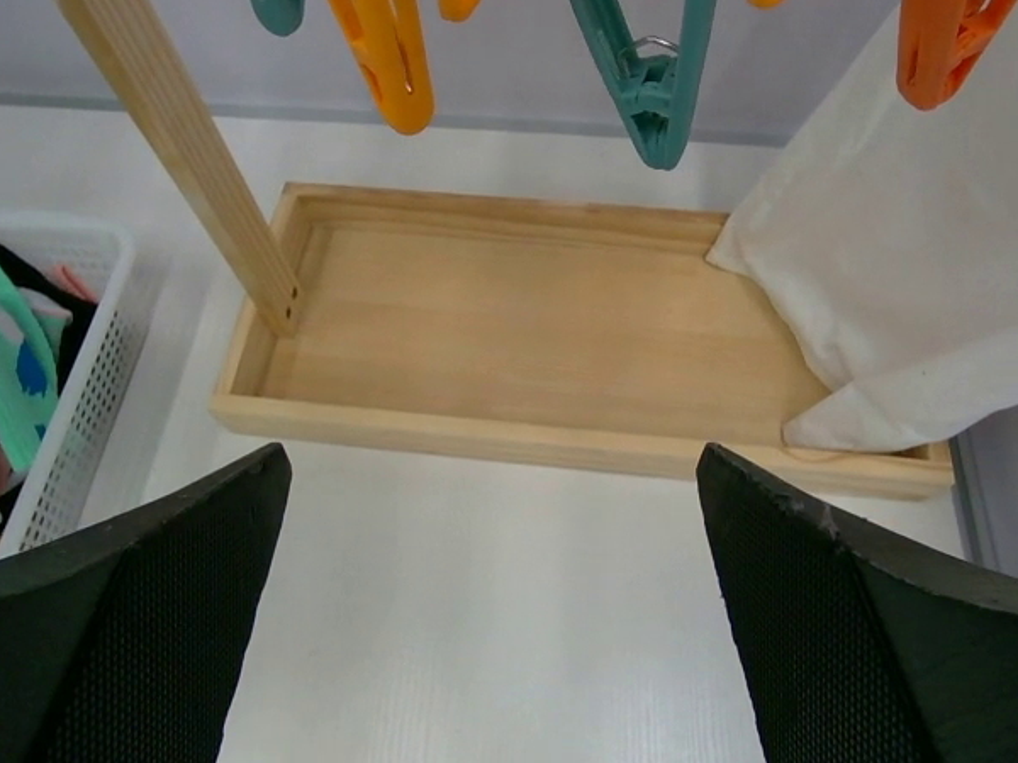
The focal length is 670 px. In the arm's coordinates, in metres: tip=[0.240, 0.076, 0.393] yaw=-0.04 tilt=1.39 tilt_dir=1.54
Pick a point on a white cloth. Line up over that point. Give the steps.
White cloth: pixel (893, 233)
Spot straight below the gripper: (515, 651)
Gap right in the picture ≈ 0.267 m
Gap up in the picture ≈ 0.251 m
Picture right, in the arm's axes = (cos(yaw), sin(yaw)) = (cos(-0.04), sin(-0.04)) = (0.999, -0.040)
Picture up, in the arm's axes = (-sin(yaw), cos(yaw)) = (0.040, 0.999)
Move = gap right × picture right + gap up × picture up = 0.267 × (0.999, -0.040) + 0.251 × (0.040, 0.999) = (0.277, 0.240) m
Target = tip + move = (0.240, 0.076) + (0.277, 0.240) = (0.517, 0.316) m
Distance to move = √(0.277² + 0.240²) = 0.367 m
Lined up before moving (within 0.02 m)? 0.367 ≥ 0.02, so no
